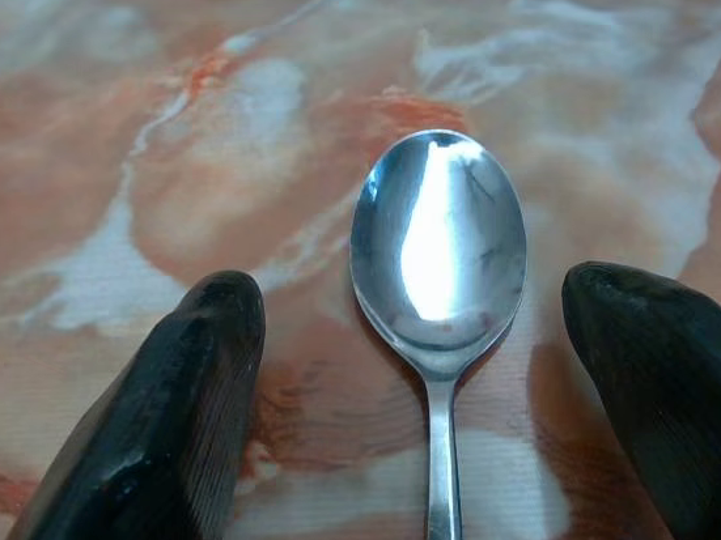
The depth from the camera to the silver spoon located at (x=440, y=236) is 0.112m.
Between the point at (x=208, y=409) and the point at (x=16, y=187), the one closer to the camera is the point at (x=208, y=409).
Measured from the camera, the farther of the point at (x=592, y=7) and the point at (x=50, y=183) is the point at (x=592, y=7).
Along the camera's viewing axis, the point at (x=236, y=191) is 0.146m out.
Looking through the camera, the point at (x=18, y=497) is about 0.100m away.
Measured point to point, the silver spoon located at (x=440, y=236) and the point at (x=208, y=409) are 0.063m apart.
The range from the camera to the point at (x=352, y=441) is 0.101m.
